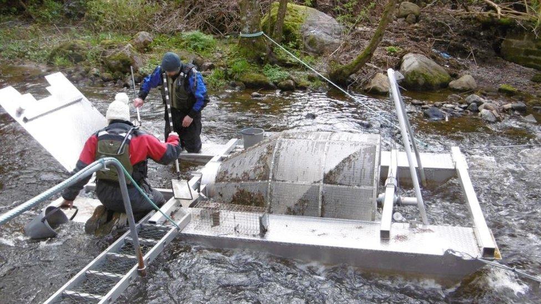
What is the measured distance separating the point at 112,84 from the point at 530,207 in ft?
35.1

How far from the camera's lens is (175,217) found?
514 cm

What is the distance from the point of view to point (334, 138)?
5.52 meters

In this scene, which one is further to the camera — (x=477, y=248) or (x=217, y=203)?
(x=217, y=203)

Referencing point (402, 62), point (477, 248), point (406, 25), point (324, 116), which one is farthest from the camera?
point (406, 25)

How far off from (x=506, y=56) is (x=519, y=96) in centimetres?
380

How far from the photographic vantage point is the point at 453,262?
4.36 metres

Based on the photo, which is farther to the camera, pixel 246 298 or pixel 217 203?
pixel 217 203

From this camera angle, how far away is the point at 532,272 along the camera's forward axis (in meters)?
4.83

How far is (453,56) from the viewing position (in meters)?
15.1

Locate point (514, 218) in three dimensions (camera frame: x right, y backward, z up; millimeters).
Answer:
(3156, -5883, -860)

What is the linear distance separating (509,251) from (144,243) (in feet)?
13.4

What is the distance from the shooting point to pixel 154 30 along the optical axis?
54.2 ft

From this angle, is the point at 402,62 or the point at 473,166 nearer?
the point at 473,166

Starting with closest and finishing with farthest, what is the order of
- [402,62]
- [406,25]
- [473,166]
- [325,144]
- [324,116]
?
[325,144] < [473,166] < [324,116] < [402,62] < [406,25]

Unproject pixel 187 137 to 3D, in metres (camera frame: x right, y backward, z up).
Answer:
(-1.35, -7.36, 0.24)

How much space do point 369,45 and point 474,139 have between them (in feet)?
13.6

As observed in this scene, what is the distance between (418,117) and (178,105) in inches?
226

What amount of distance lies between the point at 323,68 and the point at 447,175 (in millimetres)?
7524

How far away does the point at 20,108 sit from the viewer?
5332 mm

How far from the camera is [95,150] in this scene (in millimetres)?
4656

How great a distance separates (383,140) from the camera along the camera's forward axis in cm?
871

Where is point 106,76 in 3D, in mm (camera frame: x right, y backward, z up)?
(-4709, -13039, 2176)
